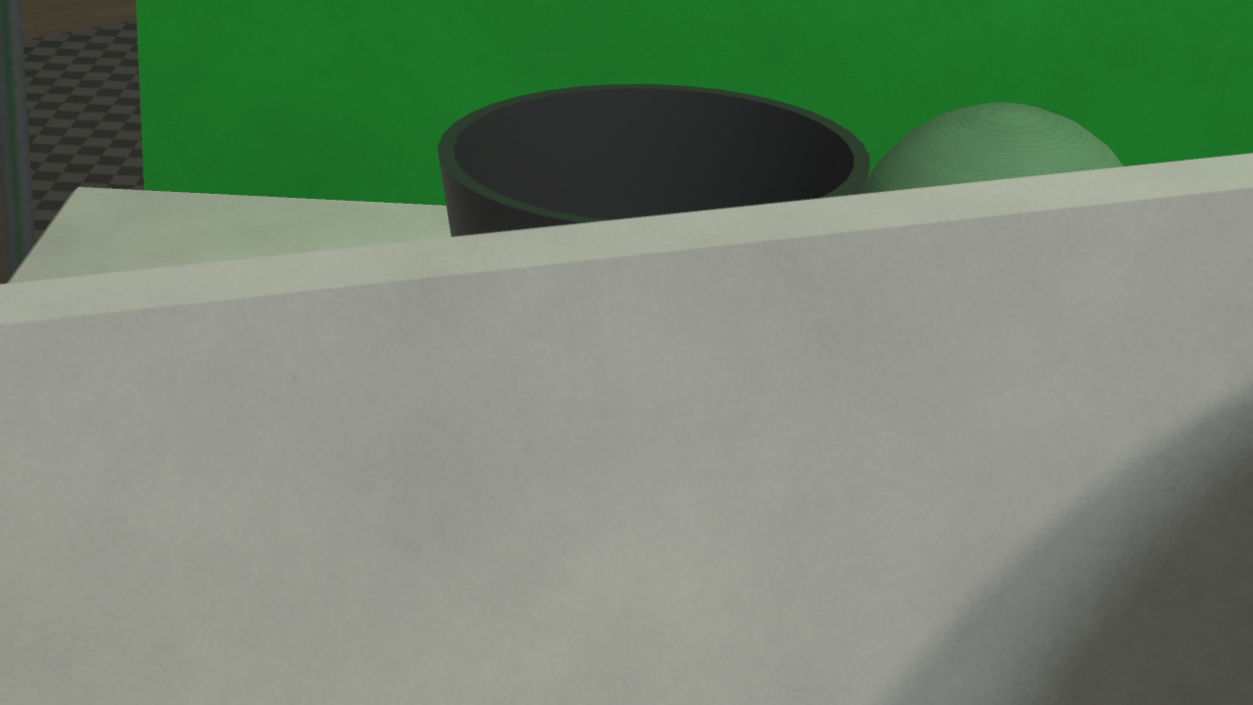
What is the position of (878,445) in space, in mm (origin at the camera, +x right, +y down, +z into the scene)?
(36, 13, 407)

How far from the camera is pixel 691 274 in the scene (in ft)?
1.264

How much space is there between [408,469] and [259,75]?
49.0 centimetres

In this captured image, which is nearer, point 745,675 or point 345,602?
point 345,602

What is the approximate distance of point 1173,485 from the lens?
0.428m

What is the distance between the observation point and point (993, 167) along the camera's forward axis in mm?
594

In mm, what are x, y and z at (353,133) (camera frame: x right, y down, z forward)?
(-83, -66, 860)

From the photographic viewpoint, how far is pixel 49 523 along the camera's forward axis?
36.6 cm

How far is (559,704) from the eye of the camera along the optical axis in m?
0.405

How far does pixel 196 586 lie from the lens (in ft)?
1.238

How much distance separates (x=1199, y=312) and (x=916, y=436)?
47mm

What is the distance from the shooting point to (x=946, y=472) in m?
0.413

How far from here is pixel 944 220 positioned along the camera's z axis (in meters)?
0.396

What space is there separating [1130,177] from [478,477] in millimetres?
107

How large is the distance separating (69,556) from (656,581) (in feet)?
0.275

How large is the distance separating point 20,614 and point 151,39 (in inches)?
19.82

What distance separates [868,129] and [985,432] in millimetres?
443

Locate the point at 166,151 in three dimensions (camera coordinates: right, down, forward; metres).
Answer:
(-0.140, -0.061, 0.867)

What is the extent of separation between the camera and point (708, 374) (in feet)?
1.287

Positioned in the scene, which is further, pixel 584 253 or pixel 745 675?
pixel 745 675

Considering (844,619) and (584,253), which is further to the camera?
(844,619)
